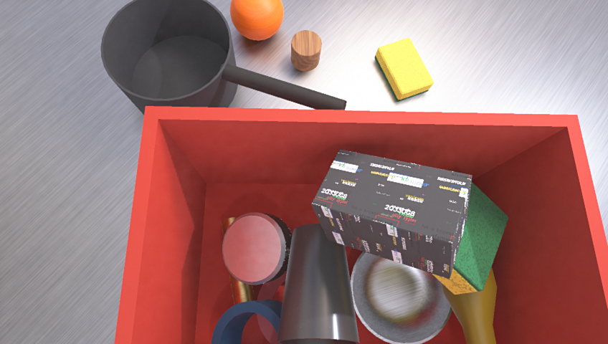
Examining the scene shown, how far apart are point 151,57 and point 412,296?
0.526 meters

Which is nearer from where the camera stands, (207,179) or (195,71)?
(207,179)

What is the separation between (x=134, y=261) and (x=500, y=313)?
41.7 centimetres

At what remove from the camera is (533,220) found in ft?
1.305

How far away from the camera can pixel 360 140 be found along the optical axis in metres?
0.383

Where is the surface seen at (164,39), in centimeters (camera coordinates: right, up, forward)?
(-22.3, 21.2, 60.3)

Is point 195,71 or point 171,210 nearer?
point 171,210

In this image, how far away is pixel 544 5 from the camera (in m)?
0.668

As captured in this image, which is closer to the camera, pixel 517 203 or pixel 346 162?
pixel 346 162

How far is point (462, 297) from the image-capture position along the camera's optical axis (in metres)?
0.422

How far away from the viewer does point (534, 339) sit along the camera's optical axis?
394 millimetres

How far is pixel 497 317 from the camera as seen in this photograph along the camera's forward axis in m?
0.462

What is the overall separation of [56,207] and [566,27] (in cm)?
86.4

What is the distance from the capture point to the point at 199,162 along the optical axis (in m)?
0.451

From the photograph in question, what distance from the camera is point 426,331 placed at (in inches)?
18.65

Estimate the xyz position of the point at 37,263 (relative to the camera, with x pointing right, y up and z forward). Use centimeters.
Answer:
(-35.4, -12.2, 50.2)

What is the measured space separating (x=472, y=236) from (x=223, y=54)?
44.9cm
